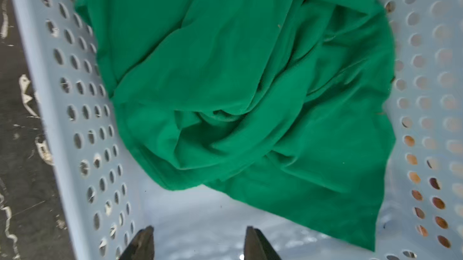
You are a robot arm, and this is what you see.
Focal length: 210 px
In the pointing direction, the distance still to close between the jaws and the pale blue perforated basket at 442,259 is 2 inches.
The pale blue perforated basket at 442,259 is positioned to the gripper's right.
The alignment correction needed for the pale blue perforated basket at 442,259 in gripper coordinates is 8 inches right and 3 inches down.
